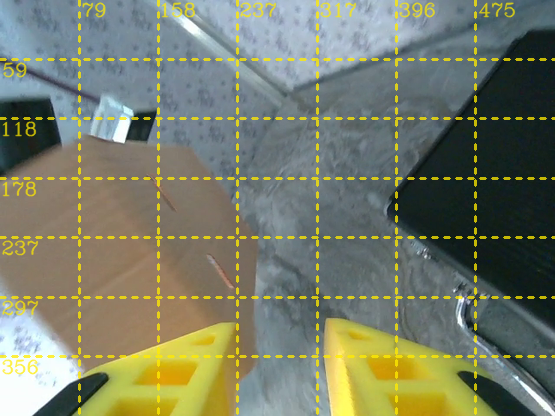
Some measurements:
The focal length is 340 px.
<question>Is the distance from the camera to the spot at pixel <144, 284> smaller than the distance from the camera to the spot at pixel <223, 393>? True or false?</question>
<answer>False.</answer>
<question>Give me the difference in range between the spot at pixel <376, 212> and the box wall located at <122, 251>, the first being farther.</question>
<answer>Around 31.5 cm.</answer>
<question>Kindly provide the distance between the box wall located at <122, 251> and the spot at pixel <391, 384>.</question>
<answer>Around 8.7 cm.</answer>
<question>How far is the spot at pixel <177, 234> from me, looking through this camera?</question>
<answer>Around 13.2 cm.</answer>
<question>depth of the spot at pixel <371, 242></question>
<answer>Around 40.5 cm.</answer>
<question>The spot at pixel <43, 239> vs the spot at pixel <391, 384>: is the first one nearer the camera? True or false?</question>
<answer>False.</answer>
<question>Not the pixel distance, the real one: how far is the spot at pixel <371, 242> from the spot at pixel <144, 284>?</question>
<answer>Around 33.4 cm.</answer>
